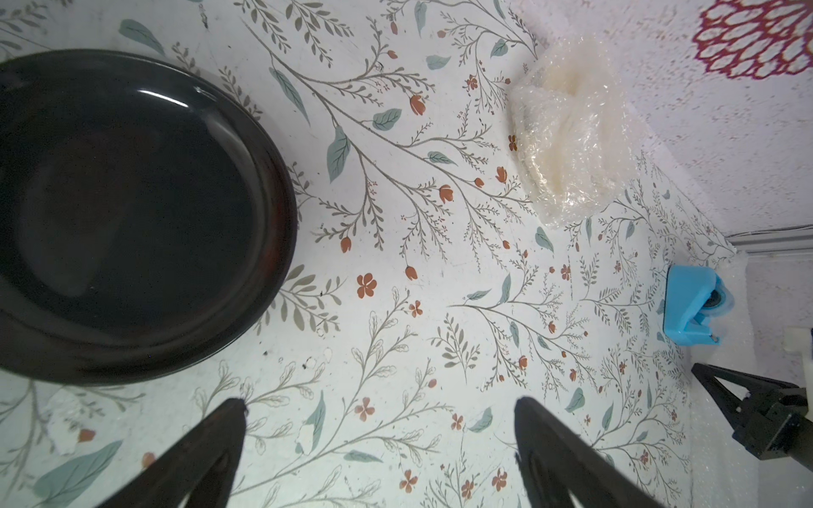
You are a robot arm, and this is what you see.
Tell me whether the black plate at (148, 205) is left or right of the end effector. Reply in plain English.
Left for the black plate.
Find the left/right offset of the bubble wrap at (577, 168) relative to the tips of the gripper. Answer in cm. Reply in plain English.
Roughly 17.3 cm right for the bubble wrap.
how far ahead along the gripper direction is the bubble wrap
Answer in cm. Reply in plain English.
20.8 cm more.
Ignoring left-right and up-down, how far ahead of the fingers along the gripper's pointing direction is the black plate, in cm? Reply in plain English.
7.9 cm more.
